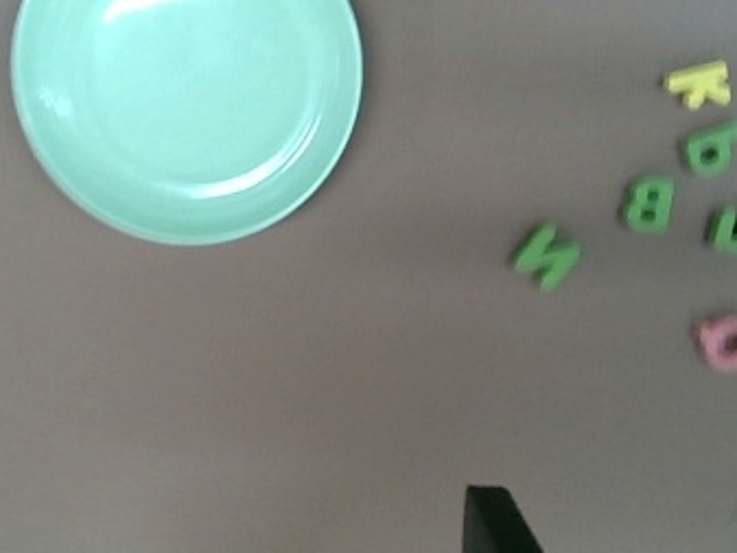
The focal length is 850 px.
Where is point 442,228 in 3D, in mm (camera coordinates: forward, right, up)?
(532, 44, 30)

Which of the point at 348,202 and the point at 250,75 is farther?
the point at 348,202

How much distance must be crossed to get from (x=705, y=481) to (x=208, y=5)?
1.467ft

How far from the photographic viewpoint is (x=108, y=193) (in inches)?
19.45

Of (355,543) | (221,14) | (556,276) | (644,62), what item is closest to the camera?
(221,14)

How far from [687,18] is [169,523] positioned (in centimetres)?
46.2

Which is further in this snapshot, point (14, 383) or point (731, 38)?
point (14, 383)

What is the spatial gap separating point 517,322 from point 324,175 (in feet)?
0.53

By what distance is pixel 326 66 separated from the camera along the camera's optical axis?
483 millimetres

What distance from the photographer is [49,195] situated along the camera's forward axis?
50.7 centimetres

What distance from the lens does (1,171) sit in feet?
1.64

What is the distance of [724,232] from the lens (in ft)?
1.76

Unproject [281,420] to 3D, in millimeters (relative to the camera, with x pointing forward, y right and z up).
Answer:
(568, -59, -95)

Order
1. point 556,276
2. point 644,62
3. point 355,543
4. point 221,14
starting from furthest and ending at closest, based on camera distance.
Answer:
point 355,543 > point 556,276 > point 644,62 > point 221,14

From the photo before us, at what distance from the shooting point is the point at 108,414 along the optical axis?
1.832ft

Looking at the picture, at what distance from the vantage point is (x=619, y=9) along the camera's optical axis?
49.6 centimetres

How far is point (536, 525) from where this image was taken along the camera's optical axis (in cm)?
60.6

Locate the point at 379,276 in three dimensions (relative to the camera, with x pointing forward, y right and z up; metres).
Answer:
(0.540, 0.005, 0.001)

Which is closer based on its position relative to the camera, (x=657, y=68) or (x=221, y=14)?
(x=221, y=14)

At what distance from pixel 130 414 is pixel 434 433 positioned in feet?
0.66

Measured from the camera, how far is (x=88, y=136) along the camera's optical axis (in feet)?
1.61

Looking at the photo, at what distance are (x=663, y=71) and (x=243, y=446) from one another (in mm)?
353

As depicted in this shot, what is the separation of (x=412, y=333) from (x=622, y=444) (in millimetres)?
161
